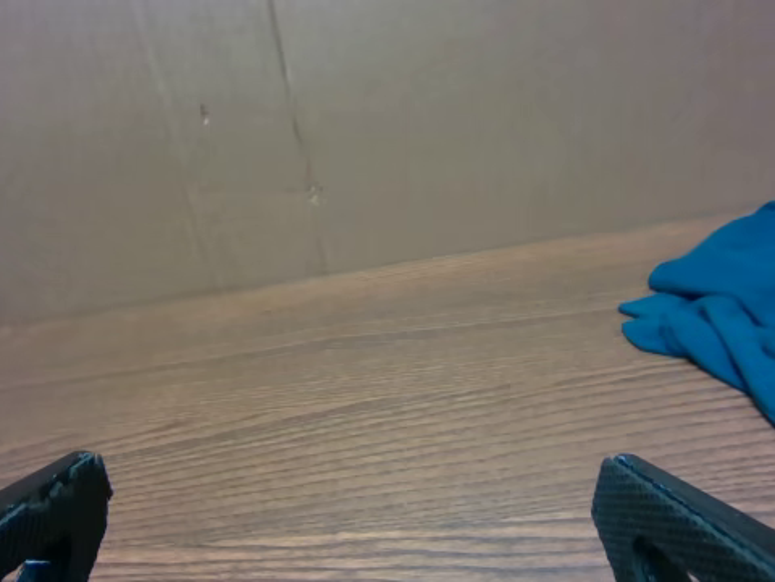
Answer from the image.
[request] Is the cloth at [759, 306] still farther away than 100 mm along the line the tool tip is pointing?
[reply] Yes
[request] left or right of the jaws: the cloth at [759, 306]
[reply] Hmm, right.
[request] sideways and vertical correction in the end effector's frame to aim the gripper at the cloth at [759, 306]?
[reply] You'd move 300 mm to the right and 100 mm down.
